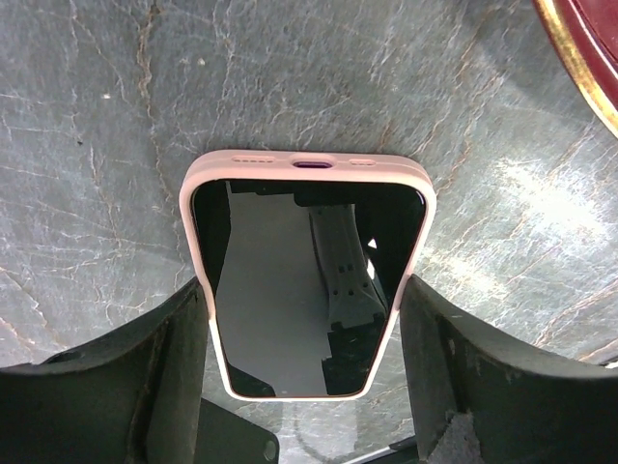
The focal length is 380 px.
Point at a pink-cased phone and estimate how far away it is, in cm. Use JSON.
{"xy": [217, 164], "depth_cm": 10.6}
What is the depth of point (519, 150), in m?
0.11
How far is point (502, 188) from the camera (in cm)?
11.8
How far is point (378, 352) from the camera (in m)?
0.17
